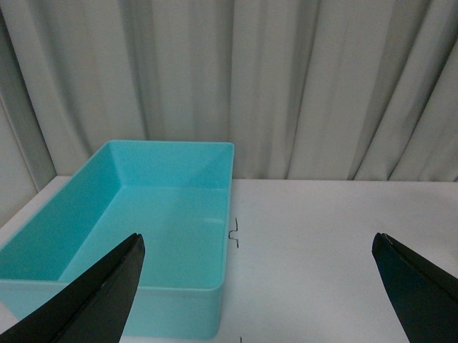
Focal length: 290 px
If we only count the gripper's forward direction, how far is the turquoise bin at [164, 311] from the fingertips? 0.101 metres
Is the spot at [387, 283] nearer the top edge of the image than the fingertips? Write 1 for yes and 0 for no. 0
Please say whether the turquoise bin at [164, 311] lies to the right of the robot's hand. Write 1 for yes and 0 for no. 0
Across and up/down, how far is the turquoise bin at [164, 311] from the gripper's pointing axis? left: 0.072 metres, then down: 0.190 metres
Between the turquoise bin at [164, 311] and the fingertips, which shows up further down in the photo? the turquoise bin at [164, 311]
